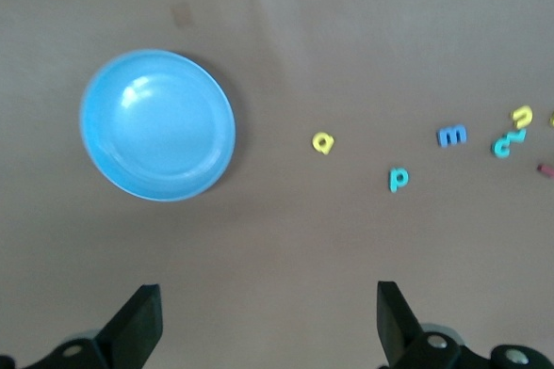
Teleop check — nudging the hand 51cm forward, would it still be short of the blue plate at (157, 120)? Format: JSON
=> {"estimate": false}
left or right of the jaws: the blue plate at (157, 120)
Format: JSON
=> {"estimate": "left"}
